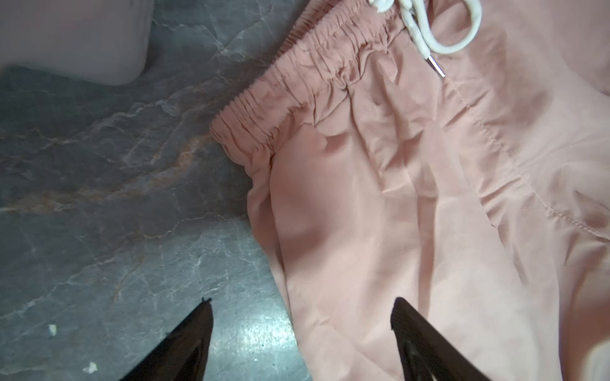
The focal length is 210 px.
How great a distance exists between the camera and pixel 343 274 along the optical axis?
0.138m

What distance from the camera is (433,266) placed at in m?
0.153

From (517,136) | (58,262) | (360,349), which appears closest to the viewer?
(58,262)

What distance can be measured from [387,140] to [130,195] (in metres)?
0.164

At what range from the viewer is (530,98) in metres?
0.168

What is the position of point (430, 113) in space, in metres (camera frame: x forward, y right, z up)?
(0.154, 0.092, 0.051)

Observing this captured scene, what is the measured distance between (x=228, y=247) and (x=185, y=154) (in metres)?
0.061

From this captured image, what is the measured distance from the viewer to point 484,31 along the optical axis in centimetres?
16.2

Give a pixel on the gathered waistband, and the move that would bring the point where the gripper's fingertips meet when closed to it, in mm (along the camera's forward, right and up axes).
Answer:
(297, 99), offset (41, -2, 104)

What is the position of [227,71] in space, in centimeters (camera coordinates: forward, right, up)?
(13.8, -4.9, 7.1)

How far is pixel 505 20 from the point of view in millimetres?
164

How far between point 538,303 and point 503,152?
0.426 ft

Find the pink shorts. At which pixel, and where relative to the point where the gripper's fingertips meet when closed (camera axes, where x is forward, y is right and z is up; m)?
[412,215], offset (0.057, 0.078, 0.034)

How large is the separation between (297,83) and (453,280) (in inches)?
6.68

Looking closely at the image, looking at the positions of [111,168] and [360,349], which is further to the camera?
[360,349]

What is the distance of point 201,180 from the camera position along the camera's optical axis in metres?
0.136

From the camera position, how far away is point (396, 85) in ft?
0.482

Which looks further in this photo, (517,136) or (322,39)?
(517,136)

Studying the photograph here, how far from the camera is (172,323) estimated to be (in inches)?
5.28
